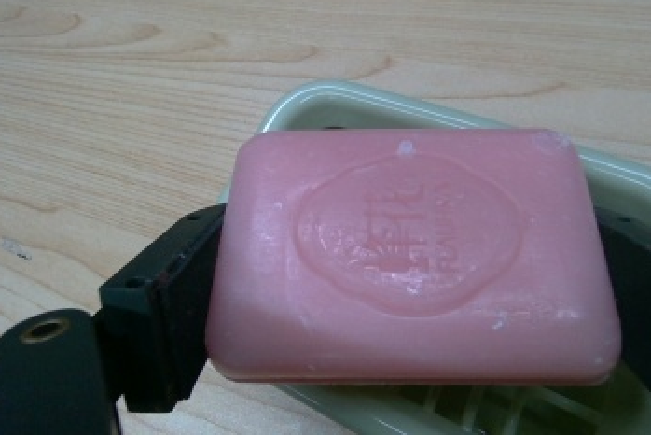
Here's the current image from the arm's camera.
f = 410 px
Along whichever side is longest, how long is the pink soap bar?
=> It measures roughly 7.1cm.
Planning a pinch grasp on the pink soap bar: how wide is it?
=> About 4.8cm across.
